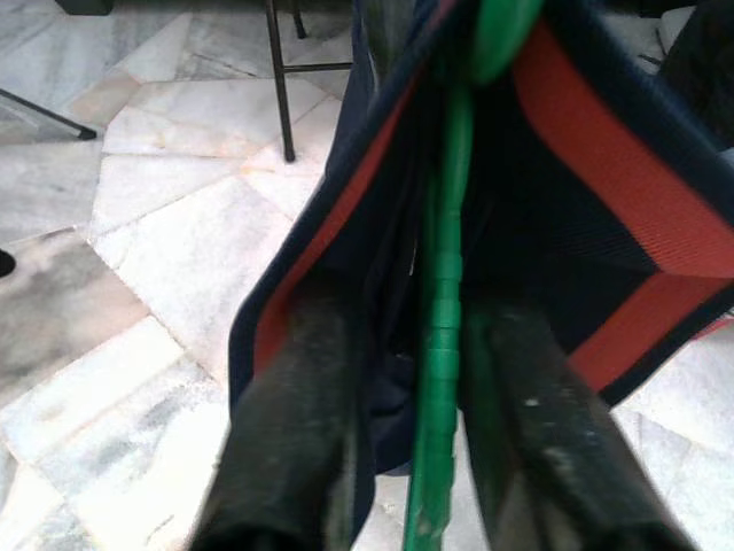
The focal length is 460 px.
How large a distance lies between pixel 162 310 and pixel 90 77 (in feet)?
2.330

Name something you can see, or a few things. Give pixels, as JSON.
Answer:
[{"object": "green hanger", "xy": [442, 299]}]

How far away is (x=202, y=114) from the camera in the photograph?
106.4 centimetres

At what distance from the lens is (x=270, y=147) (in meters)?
1.016

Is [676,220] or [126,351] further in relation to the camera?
[126,351]

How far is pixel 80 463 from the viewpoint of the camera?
72.7cm

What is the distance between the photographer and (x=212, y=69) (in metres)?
1.131

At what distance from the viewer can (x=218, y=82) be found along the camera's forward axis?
43.71 inches

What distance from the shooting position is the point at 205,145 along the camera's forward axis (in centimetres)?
102.3

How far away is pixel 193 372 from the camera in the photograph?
0.793 metres

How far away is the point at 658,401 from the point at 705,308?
830mm

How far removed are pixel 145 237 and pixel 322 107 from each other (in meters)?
0.489

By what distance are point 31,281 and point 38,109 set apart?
367 mm

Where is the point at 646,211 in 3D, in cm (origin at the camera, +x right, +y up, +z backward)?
(4.4, 1.1, -7.1)

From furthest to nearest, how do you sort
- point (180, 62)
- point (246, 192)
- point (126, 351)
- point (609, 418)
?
point (180, 62) → point (246, 192) → point (126, 351) → point (609, 418)

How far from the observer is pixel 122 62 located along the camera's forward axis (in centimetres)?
115.9

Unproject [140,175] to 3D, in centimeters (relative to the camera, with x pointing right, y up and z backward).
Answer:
(-49.3, 22.9, -99.2)

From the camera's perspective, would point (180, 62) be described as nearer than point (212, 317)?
No
